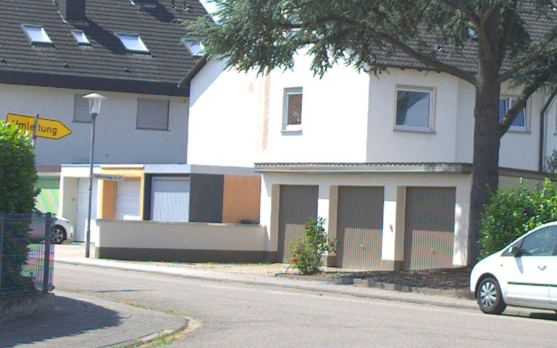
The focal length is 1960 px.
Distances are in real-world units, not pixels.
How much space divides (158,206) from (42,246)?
35.6 metres

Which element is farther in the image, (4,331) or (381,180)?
(381,180)

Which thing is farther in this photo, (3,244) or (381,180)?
(381,180)

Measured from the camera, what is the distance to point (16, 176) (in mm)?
23804

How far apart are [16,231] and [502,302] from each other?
10.7m

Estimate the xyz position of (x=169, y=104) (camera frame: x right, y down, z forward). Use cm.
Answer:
(-444, -283, 7993)

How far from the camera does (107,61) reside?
78093 millimetres

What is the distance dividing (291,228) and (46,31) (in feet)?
92.4

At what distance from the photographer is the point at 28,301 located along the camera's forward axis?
2404 centimetres

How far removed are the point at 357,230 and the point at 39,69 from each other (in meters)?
28.1

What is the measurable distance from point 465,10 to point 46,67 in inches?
1294

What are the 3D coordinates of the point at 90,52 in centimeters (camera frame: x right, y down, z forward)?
(-757, -487, 7861)

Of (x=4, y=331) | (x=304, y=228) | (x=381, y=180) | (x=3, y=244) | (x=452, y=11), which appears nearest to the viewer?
(x=4, y=331)

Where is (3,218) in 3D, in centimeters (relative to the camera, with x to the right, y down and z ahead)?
(-329, 53, 2336)

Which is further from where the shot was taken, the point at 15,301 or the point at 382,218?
the point at 382,218

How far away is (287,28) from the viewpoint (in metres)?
42.7

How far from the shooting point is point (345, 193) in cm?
5089

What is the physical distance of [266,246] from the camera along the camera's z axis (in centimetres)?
5331

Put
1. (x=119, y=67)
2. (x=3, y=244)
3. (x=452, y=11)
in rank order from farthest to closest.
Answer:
1. (x=119, y=67)
2. (x=452, y=11)
3. (x=3, y=244)

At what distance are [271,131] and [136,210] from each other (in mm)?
6121

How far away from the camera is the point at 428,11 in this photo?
46364 millimetres

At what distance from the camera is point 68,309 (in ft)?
82.9

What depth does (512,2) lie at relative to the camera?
40.0m
